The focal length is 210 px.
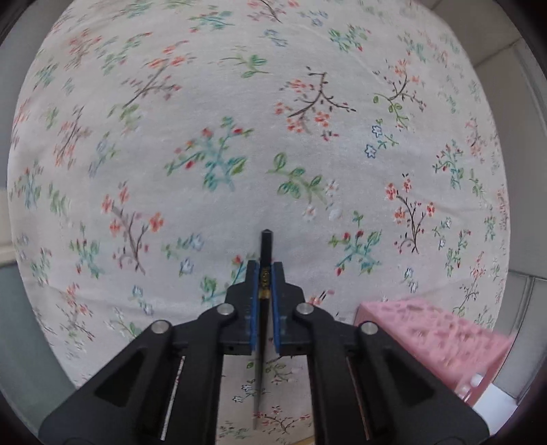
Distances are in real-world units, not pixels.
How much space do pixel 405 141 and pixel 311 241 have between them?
91 millimetres

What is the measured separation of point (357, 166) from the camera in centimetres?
10.7

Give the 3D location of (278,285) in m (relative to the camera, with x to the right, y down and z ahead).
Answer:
(0.006, 0.031, 0.091)

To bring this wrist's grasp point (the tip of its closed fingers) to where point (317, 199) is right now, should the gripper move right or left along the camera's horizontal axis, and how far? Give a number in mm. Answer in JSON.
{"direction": "right", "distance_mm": 27}

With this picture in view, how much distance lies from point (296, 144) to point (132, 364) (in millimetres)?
121

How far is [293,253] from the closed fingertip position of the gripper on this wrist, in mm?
33

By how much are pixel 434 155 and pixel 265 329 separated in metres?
0.16

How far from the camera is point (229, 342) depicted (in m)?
0.06

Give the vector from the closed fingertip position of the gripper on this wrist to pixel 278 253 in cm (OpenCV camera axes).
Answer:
(0.7, -1.6, -2.5)

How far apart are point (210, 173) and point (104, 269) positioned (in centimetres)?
9.1

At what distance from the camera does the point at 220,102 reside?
10.2 centimetres

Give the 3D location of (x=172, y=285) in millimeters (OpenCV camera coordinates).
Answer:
(-50, 38, 103)

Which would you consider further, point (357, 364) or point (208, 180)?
point (208, 180)

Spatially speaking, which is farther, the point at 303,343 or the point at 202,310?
the point at 202,310

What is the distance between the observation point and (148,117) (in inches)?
3.94

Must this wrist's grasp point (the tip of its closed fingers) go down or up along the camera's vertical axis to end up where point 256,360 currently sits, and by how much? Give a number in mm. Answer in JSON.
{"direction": "down", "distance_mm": 52}

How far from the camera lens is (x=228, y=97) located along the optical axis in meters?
0.10

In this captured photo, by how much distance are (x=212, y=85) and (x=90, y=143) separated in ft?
0.29

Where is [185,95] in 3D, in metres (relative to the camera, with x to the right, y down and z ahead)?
(-0.046, -0.069, 0.101)

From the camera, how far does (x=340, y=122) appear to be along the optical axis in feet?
0.35

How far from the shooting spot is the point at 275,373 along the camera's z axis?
106 millimetres

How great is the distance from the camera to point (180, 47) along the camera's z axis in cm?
9.9

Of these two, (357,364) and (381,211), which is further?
(381,211)

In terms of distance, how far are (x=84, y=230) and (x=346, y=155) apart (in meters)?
0.17

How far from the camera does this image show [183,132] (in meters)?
0.10
